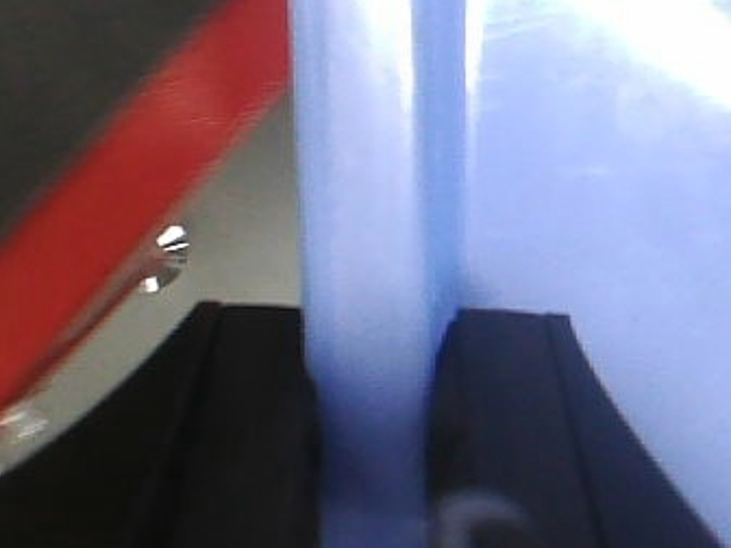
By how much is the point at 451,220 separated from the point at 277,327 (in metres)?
0.03

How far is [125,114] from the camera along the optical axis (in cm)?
28.4

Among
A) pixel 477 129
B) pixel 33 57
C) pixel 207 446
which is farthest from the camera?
pixel 33 57

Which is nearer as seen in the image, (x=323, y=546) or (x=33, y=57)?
(x=323, y=546)

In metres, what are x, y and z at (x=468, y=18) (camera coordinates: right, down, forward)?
(0.013, -0.031, 0.129)

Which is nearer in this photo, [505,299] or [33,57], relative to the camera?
[505,299]

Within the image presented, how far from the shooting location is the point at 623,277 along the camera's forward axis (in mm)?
144

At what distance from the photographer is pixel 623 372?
14.9cm

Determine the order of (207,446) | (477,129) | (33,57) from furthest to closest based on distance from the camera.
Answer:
(33,57)
(477,129)
(207,446)

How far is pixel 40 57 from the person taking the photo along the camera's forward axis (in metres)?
0.28

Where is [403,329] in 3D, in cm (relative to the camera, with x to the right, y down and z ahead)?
(0.4, 0.5, 10.6)

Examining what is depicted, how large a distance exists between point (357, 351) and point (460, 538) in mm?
27

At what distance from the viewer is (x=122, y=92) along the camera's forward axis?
11.15 inches

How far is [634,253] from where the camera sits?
0.467ft

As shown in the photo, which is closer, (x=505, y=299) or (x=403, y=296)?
(x=403, y=296)

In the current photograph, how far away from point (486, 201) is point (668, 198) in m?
0.02

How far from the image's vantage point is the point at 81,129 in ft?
0.92

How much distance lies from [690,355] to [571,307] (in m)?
0.02

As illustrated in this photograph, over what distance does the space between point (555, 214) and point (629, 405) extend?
31mm

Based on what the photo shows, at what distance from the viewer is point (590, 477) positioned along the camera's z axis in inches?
3.37

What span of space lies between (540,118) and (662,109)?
15 millimetres

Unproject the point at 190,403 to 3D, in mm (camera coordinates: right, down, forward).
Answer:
(-15, 11, 95)

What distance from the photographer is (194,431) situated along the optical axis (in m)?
0.09
